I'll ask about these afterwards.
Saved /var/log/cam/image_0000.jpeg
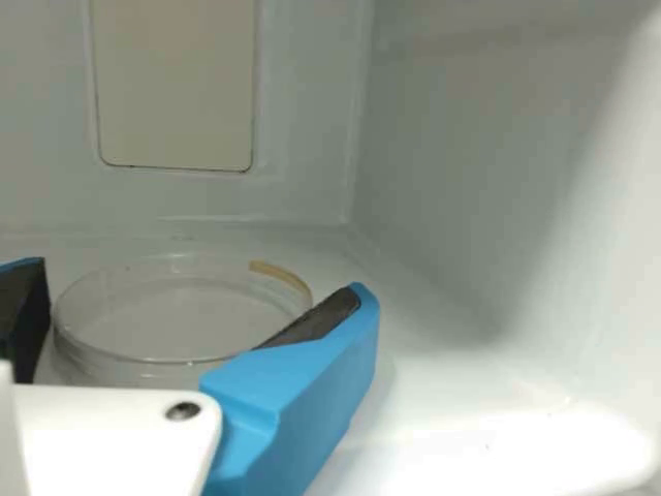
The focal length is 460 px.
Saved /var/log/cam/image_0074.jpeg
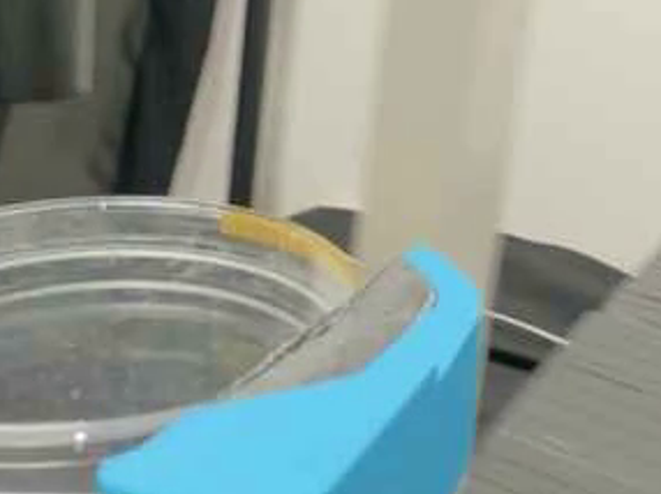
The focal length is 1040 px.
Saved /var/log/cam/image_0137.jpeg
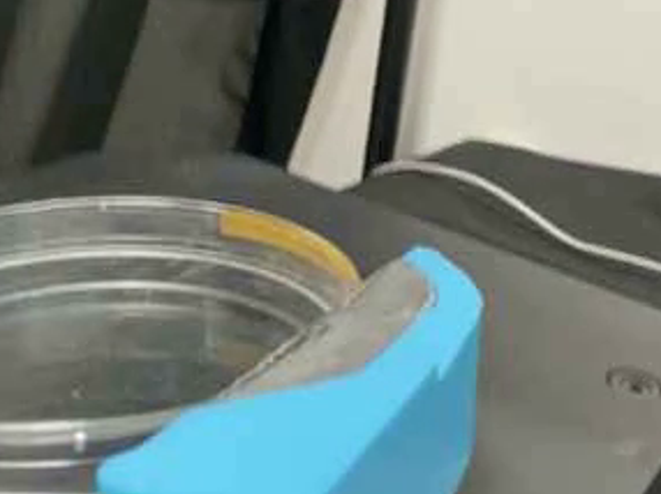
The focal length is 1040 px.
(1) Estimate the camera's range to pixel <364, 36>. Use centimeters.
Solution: 94.0
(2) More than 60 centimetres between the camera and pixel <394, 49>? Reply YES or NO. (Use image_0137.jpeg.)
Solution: YES
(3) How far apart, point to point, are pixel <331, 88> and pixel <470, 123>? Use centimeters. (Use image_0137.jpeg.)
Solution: 13.7
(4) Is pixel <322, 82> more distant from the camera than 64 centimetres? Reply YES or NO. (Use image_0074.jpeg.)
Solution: YES
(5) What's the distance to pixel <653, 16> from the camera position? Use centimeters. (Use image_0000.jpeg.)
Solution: 14.2
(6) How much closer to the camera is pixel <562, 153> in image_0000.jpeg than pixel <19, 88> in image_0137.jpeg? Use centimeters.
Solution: 63.1
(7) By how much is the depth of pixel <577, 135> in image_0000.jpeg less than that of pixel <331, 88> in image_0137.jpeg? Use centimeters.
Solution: 80.5
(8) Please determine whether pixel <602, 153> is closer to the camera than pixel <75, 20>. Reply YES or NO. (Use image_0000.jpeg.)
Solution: YES
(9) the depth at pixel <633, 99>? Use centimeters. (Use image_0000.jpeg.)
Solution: 14.9
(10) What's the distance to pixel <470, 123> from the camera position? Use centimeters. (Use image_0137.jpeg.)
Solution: 93.4
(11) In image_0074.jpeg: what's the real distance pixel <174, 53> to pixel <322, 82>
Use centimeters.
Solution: 15.3
